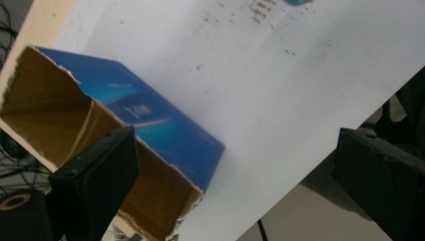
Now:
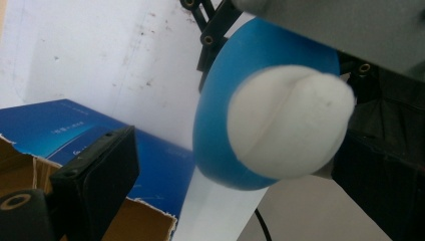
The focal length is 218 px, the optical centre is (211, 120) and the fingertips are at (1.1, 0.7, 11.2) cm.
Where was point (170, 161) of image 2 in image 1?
[201, 143]
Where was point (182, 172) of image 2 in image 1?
[210, 156]
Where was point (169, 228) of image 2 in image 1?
[193, 201]
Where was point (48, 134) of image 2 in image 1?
[105, 85]
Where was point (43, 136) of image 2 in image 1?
[101, 85]
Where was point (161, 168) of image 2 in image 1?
[193, 146]
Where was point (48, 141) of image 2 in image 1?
[105, 91]
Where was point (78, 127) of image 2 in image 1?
[128, 87]
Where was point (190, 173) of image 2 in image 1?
[218, 159]
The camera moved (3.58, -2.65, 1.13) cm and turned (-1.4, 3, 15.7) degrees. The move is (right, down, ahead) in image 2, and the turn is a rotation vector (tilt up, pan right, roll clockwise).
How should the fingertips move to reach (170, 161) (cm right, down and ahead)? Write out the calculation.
Match in image 1: (201, 143)
Lens distortion: small
Corrected for the turn = (201, 143) rotated by (1.4, -3, -15.7) degrees = (196, 141)
Parallax in x = 196 - 170 = 26 px
Pixels from centre = 196 - 211 = -15 px
Depth = (focal length × move right - pixels from centre × move ahead) / parallax = (218 × 3.58 - (-15) × 1.13) / 26 = (780.44 - (-16.95)) / 26 = 797.39 / 26 = 30.7 cm
Right of the camera = (x - centre x) × depth / focal length = (170 - 211) × 30.7 / 218 = -5.8 cm
Down from the camera = (y - centre y) × depth / focal length = (161 - 120) × 30.7 / 218 = 5.8 cm
From the fingertips = (right, down, depth) - fingertips = (-5.8, 5.8, 30.7) - (1.1, 0.7, 11.2) = (-6.9, 5.1, 19.5) cm
Between the fingers? no
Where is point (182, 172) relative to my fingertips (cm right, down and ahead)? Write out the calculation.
Match in image 1: (210, 156)
Lens distortion: small
Corrected for the turn = (210, 156) rotated by (1.4, -3, -15.7) degrees = (208, 151)
Parallax in x = 208 - 182 = 26 px
Pixels from centre = 208 - 211 = -3 px
Depth = (focal length × move right - pixels from centre × move ahead) / parallax = (218 × 3.58 - (-3) × 1.13) / 26 = (780.44 - (-3.39)) / 26 = 783.83 / 26 = 30.1 cm
Right of the camera = (x - centre x) × depth / focal length = (182 - 211) × 30.1 / 218 = -4.0 cm
Down from the camera = (y - centre y) × depth / focal length = (172 - 120) × 30.1 / 218 = 7.2 cm
From the fingertips = (right, down, depth) - fingertips = (-4.0, 7.2, 30.1) - (1.1, 0.7, 11.2) = (-5.1, 6.5, 18.9) cm
Between the fingers? no
